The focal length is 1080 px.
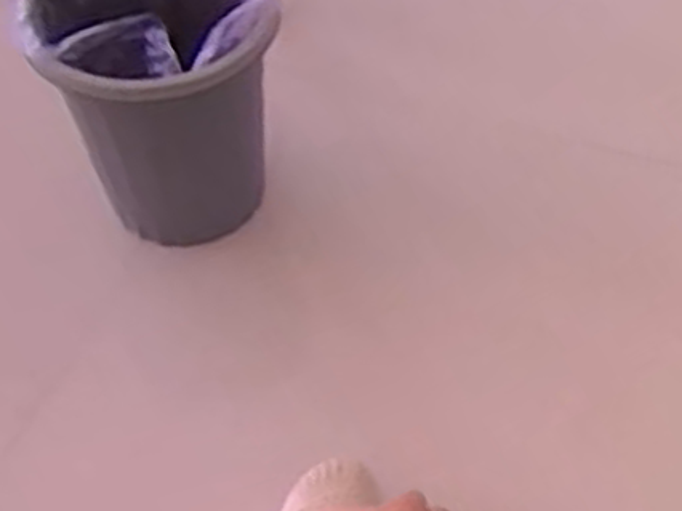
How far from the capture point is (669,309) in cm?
139.8

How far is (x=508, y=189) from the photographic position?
177.5 centimetres

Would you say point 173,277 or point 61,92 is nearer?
point 61,92

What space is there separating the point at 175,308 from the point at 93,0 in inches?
14.53

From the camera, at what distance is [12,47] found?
1188 mm

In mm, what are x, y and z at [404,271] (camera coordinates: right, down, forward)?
(76, 19, 1291)

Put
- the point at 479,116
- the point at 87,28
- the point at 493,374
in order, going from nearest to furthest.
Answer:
the point at 87,28 → the point at 493,374 → the point at 479,116

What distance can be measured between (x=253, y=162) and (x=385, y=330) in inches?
9.89

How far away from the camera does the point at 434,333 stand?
50.85 inches

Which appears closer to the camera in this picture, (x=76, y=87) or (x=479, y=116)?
(x=76, y=87)

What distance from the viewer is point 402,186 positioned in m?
1.741

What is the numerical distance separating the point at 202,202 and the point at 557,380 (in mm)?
474

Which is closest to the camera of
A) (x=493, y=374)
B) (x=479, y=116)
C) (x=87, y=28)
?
(x=87, y=28)

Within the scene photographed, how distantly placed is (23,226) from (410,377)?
0.483 meters

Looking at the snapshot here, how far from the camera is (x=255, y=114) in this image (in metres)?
1.168

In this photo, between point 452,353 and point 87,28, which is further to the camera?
point 452,353

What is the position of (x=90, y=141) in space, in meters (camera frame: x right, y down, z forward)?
(-0.277, -0.125, 1.239)

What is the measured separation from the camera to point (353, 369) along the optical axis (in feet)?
4.217

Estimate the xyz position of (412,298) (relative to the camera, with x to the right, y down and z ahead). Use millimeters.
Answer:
(86, 52, 1293)

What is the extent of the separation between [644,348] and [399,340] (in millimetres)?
305

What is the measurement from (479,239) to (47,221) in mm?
512

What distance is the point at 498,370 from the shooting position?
1.281 metres

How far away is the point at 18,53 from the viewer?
1185 mm
